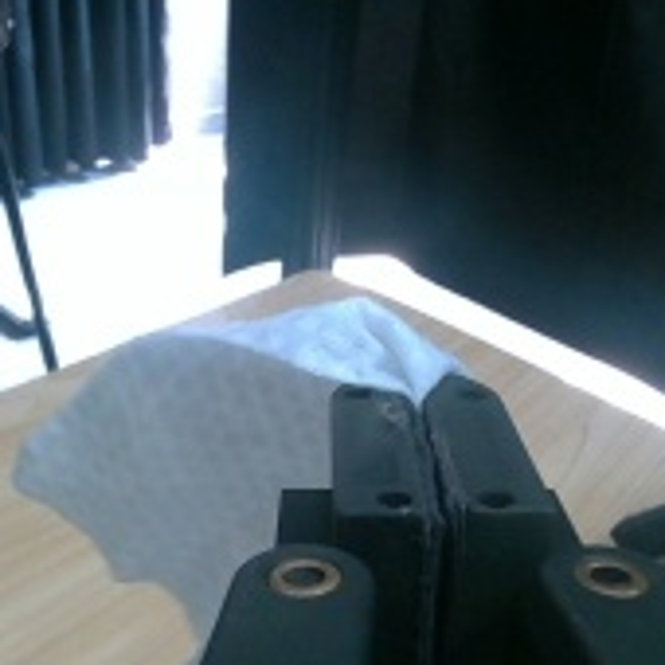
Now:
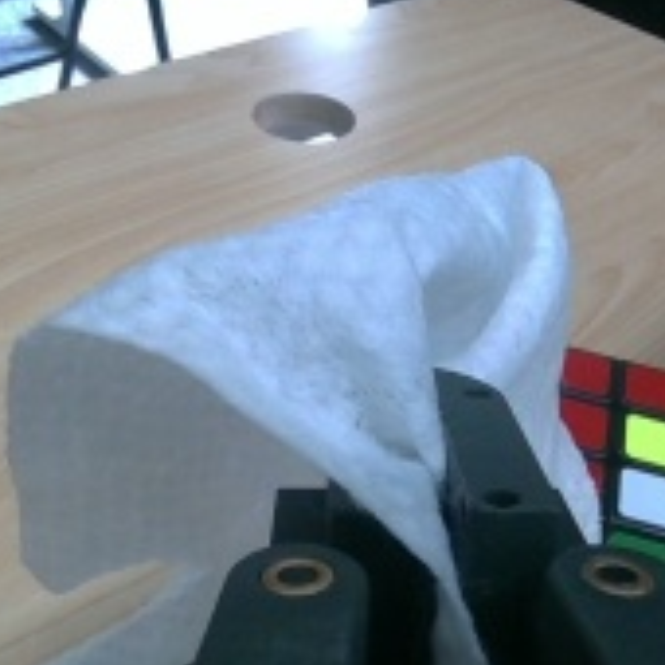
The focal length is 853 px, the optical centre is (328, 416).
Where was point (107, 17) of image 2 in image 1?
out of view
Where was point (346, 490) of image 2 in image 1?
moved
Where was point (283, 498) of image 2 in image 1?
on the gripper
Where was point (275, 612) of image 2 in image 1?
on the gripper
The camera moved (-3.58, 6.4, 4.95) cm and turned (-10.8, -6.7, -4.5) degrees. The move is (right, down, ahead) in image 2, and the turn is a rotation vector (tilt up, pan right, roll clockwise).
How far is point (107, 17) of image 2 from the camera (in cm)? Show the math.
In image 1: out of view, so can't triangulate
Depth ≈ 183.1 cm
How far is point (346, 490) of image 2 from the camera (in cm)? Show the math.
In image 1: it moved, so can't triangulate
Depth ≈ 9.0 cm
